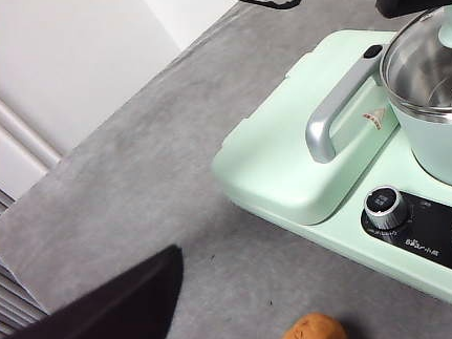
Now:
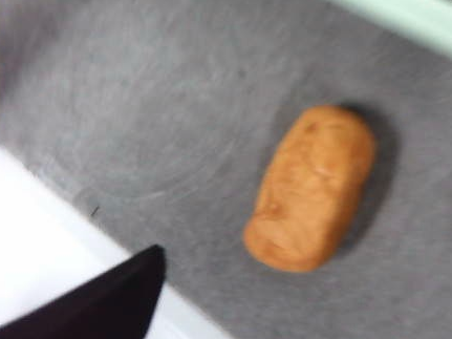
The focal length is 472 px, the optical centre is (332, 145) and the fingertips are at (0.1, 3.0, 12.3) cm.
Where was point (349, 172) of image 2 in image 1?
out of view
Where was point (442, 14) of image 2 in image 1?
[384, 251]
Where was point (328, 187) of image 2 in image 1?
out of view
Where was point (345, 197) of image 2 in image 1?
out of view
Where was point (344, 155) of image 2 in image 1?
out of view
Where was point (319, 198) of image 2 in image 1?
out of view
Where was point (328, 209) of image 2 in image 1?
out of view
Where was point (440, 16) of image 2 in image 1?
[384, 252]
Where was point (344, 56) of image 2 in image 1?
[338, 289]
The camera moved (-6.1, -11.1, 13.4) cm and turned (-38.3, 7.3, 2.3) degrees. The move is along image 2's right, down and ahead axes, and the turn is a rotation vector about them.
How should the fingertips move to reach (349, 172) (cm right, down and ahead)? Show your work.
Match in image 1: out of view, so can't triangulate
Depth by eye ≈ 23.7 cm
Right of the camera = (x − centre x) × depth / focal length = (349 − 332) × 23.7 / 472 = 0.9 cm
Down from the camera = (y − centre y) × depth / focal length = (172 − 145) × 23.7 / 472 = 1.4 cm
From the fingertips = (right, down, depth) − fingertips = (0.9, 1.4, 23.7) − (0.1, 3.0, 12.3) = (0.8, -1.6, 11.4) cm
Would the fingertips close on that exact spot? no
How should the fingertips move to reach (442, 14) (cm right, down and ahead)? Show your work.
Match in image 1: (384, 251)
Lens distortion: small
Corrected for the turn = (384, 251) rotated by (38.3, -7.3, -2.3) degrees = (321, -83)
Parallax in x = 321 − 442 = -121 px
Pixels from centre = 321 − 332 = -11 px
Depth = (focal length × move right − pixels from centre × move ahead) / parallax = (472 × (-6.1) − (-11) × 13.4) / (-121) = (-2879.2 − (-147.4)) / (-121) = -2731.8 / (-121) = 22.6 cm
Right of the camera = (x − centre x) × depth / focal length = (442 − 332) × 22.6 / 472 = 5.3 cm
Down from the camera = (y − centre y) × depth / focal length = (14 − 145) × 22.6 / 472 = -6.3 cm
From the fingertips = (right, down, depth) − fingertips = (5.3, -6.3, 22.6) − (0.1, 3.0, 12.3) = (5.2, -9.3, 10.3) cm
Would the fingertips close on that exact spot? no
